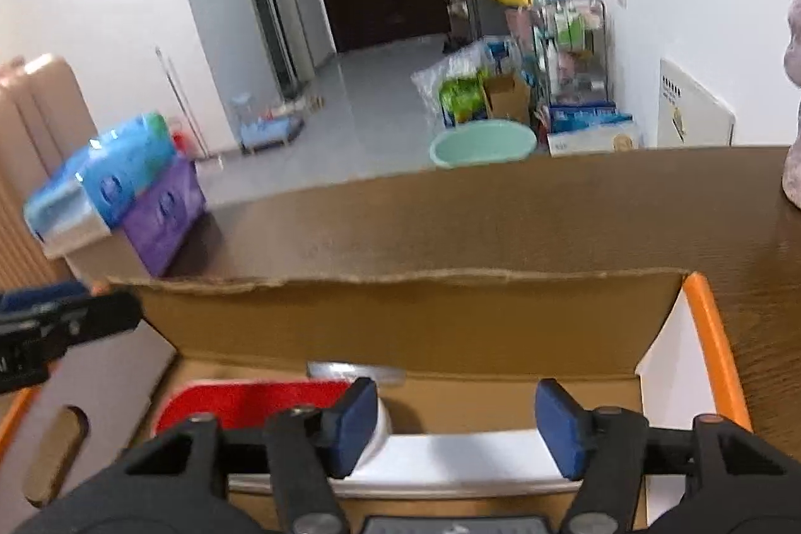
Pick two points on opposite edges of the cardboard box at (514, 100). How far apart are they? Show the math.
True size ≈ 19.9 cm
Opposite edges: (485, 100), (530, 100)
Size in pixels = 530 − 485 = 45 px
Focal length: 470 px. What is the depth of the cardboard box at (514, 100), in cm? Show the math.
Distance = focal length × true size / size in pixels = 470 × 19.9 / 45 = 207.8 cm
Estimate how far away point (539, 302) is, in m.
0.187
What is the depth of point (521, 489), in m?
0.174
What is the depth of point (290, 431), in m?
0.084
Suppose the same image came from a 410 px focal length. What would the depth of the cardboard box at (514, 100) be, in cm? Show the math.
Distance = focal length × true size / size in pixels = 410 × 19.9 / 45 = 181.3 cm
